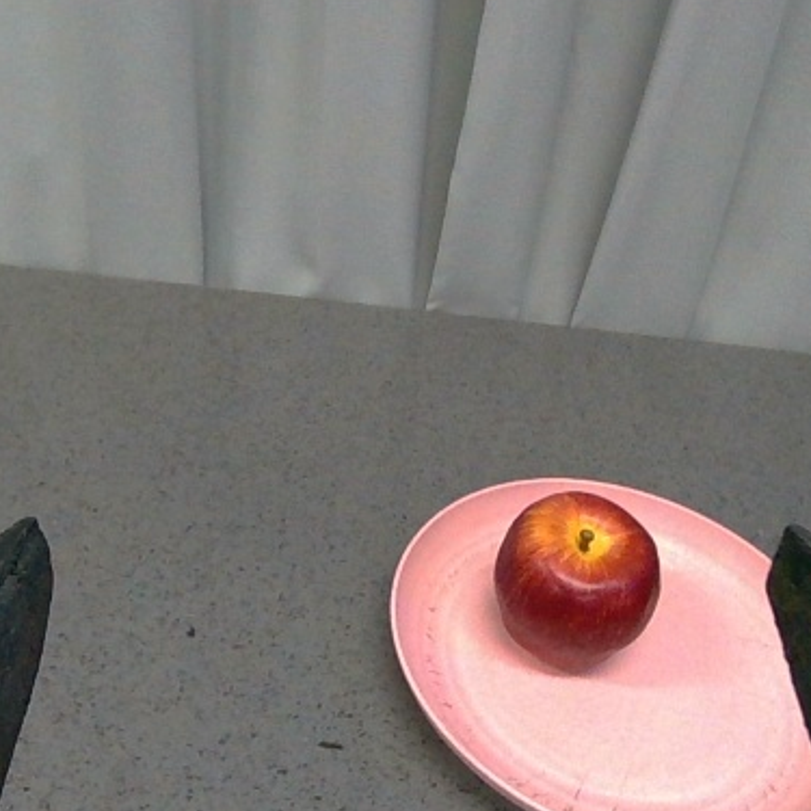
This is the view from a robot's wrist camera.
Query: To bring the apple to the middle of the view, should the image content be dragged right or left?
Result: left
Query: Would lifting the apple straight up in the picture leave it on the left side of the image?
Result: no
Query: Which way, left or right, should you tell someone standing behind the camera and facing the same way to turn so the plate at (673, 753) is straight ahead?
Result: right
